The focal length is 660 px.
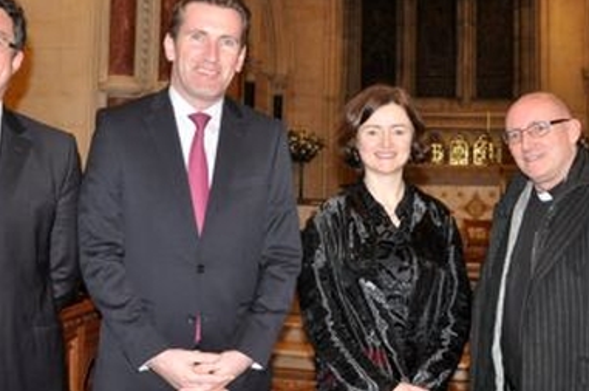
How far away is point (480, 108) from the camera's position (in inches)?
530

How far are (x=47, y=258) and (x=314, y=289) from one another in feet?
2.56

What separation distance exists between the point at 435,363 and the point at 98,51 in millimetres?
5149

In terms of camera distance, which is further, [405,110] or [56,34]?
[56,34]

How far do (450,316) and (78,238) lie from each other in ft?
3.73

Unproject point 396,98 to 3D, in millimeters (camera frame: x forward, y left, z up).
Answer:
(2042, -316, 303)

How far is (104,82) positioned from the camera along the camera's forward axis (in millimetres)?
6196

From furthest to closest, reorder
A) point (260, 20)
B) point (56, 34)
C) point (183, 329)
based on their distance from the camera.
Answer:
point (260, 20)
point (56, 34)
point (183, 329)

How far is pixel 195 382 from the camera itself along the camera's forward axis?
1706 mm

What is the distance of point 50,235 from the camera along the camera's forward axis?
5.98 ft

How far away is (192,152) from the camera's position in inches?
74.0

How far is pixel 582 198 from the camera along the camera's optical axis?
6.21 ft

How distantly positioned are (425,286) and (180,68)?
3.20 feet

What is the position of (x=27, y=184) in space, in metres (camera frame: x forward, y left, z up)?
(1.74, 0.71, 0.03)

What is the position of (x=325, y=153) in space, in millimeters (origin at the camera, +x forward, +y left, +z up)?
(13310, -621, 846)

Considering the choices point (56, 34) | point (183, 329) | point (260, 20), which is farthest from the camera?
point (260, 20)

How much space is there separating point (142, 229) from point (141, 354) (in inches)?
12.8

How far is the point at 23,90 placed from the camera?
6.30 metres

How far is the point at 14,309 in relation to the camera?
1690 mm

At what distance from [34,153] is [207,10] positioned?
61 cm

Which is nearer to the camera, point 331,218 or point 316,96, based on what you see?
point 331,218

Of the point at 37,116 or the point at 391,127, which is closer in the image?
the point at 391,127

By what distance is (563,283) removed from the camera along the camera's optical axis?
5.99ft
